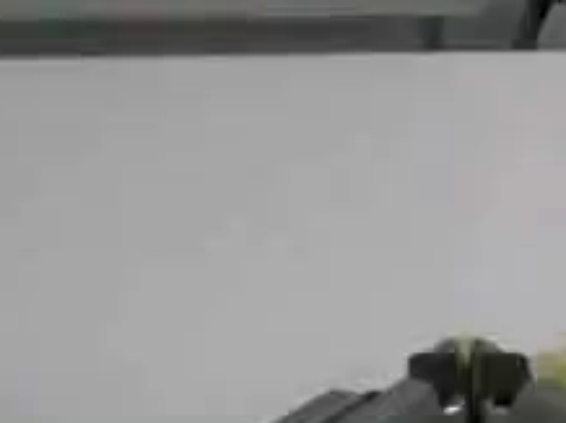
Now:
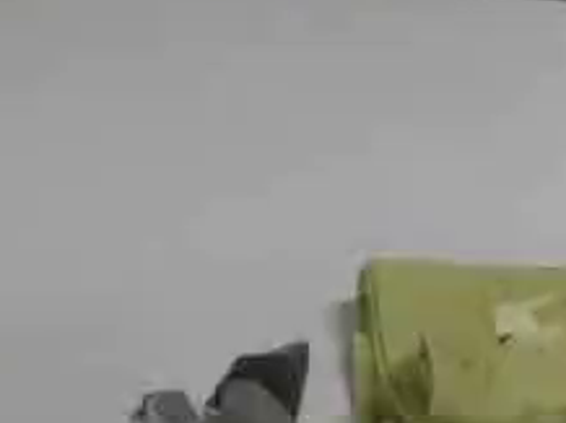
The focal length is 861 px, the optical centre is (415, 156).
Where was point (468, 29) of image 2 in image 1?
[394, 96]
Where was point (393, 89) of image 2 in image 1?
[328, 176]
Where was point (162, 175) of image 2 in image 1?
[93, 319]
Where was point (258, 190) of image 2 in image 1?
[203, 322]
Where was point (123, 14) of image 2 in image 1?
[24, 126]
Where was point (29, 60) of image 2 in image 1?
out of view
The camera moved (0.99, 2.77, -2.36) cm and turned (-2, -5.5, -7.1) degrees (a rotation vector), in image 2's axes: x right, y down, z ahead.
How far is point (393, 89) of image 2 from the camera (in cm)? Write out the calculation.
In image 1: (328, 176)
Lens distortion: small
Corrected for the turn = (328, 176) rotated by (2, 5.5, 7.1) degrees = (411, 140)
Disparity in y = 140 - 89 = 51 px
Pixels from centre = 140 - 156 = -16 px
Depth = (focal length * move down - pixels from centre * move ahead) / disparity = (861 * 2.77 - (-16) * (-2.36)) / 51 = (2384.97 - 37.76) / 51 = 2347.21 / 51 = 46.0 cm
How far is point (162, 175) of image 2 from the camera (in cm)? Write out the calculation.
In image 1: (93, 319)
Lens distortion: small
Corrected for the turn = (93, 319) rotated by (2, 5.5, 7.1) degrees = (170, 249)
Disparity in y = 249 - 175 = 74 px
Pixels from centre = 249 - 156 = 93 px
Depth = (focal length * move down - pixels from centre * move ahead) / disparity = (861 * 2.77 - 93 * (-2.36)) / 74 = (2384.97 - (-219.48)) / 74 = 2604.45 / 74 = 35.2 cm
